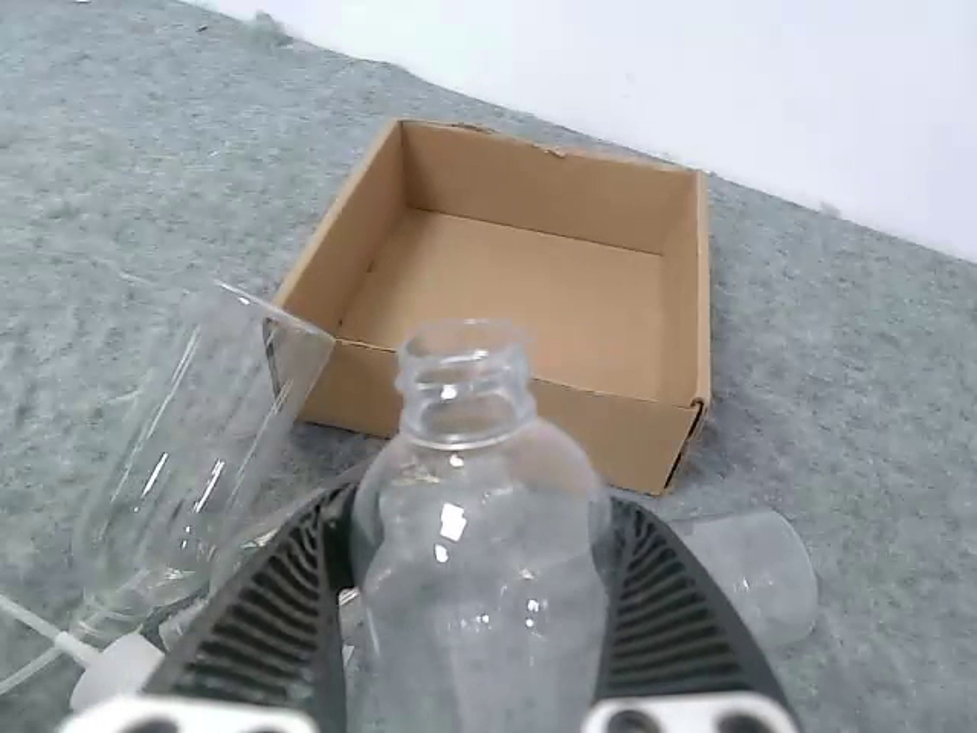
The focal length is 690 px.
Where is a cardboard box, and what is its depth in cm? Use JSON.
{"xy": [550, 187], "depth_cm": 35.0}
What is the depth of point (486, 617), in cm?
11.0
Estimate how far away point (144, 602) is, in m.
0.216
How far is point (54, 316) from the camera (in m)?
0.298
